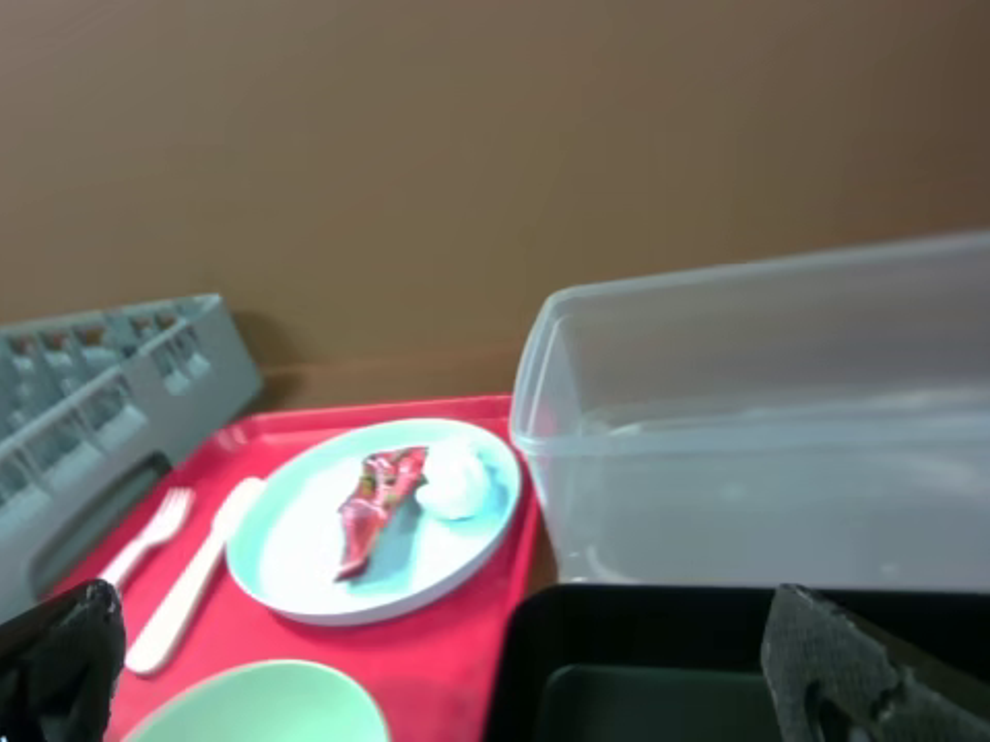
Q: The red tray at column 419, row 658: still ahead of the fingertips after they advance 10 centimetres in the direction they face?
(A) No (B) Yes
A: (B) Yes
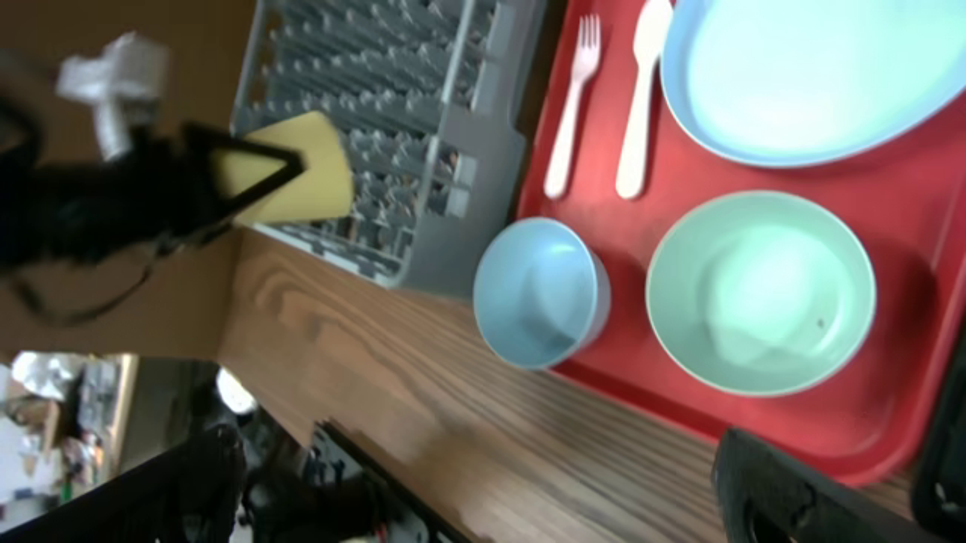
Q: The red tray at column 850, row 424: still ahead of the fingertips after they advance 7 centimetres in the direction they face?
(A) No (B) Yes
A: (B) Yes
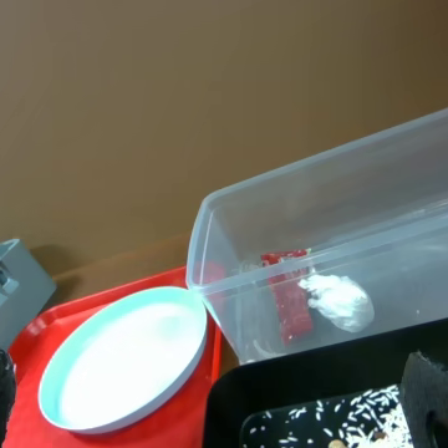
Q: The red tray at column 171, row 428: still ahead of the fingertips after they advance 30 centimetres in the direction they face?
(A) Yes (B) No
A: (B) No
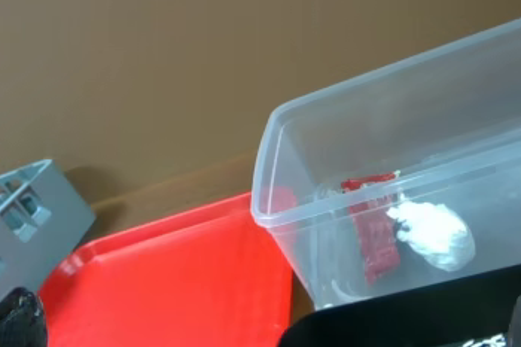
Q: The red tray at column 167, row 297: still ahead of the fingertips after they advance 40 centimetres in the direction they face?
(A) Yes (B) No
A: (B) No
